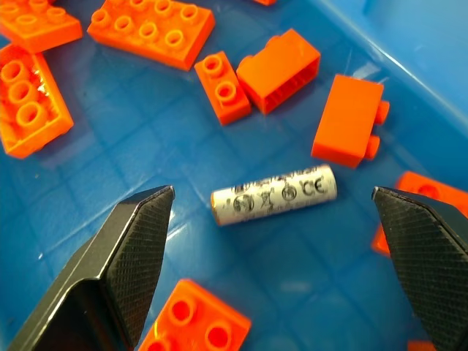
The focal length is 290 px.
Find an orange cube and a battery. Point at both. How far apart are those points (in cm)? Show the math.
Orange cube: pixel (344, 142), depth ≈ 10.6 cm
Battery: pixel (297, 189), depth ≈ 10.4 cm
Gap across the image ≈ 2.5 cm
Depth gap = 10.6 - 10.4 = 0.2 cm
Straight-line distance = √(gap across the image² + depth gap²) = √(2.5² + 0.2²) = 2.5 cm
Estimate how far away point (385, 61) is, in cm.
12.4
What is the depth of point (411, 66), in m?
0.116
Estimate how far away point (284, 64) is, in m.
0.118
